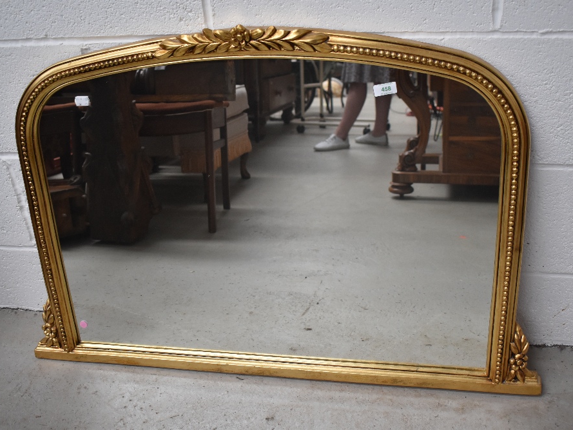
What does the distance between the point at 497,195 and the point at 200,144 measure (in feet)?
1.99

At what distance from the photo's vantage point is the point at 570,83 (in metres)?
1.01

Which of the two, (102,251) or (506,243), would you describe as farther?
(102,251)

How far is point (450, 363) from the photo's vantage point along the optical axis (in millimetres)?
1169

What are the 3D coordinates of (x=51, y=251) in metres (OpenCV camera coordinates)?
(-0.54, 0.08, 1.25)

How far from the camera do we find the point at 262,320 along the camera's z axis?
121cm

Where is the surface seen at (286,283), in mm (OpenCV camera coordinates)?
(0, 148, 1180)

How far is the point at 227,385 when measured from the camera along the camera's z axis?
1.21 metres

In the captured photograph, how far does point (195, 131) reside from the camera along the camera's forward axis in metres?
1.15

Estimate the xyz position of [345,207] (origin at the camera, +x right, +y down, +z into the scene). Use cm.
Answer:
(12, -1, 114)

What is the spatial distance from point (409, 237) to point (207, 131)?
1.57 ft

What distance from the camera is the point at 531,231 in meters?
1.14

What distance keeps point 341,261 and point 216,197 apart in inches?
11.9

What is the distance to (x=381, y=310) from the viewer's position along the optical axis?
1157mm

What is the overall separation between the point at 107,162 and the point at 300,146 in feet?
1.39

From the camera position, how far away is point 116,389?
3.99ft

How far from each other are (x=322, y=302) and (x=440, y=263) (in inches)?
10.2

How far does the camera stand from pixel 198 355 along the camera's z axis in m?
1.25

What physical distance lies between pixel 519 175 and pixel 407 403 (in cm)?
51
